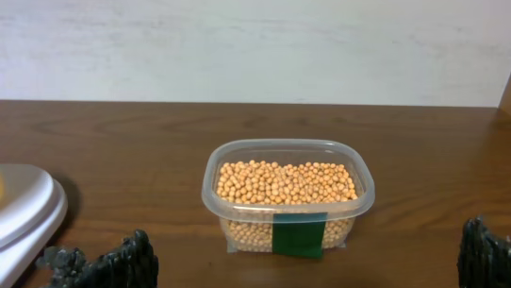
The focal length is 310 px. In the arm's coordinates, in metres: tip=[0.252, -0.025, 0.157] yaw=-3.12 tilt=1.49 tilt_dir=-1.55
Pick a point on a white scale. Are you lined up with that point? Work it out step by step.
White scale: pixel (32, 194)
Where the gripper would land if lowered vertically: below the picture
Gap right in the picture ~ -0.253 m
Gap up in the picture ~ 0.170 m
Picture right, in the arm's axes = (cos(yaw), sin(yaw)) = (cos(-3.12), sin(-3.12)) = (-1.000, -0.022)
Picture up, in the arm's axes = (-sin(yaw), cos(yaw)) = (0.022, -1.000)
Move = gap right * picture right + gap up * picture up = -0.253 * (-1.000, -0.022) + 0.170 * (0.022, -1.000) = (0.257, -0.164) m
Target = tip + move = (0.252, -0.025) + (0.257, -0.164) = (0.509, -0.189) m
Length of the move = sqrt(0.257**2 + (-0.164)**2) = 0.305 m
Lined up (within 0.02 m)? 0.305 >= 0.02, so no
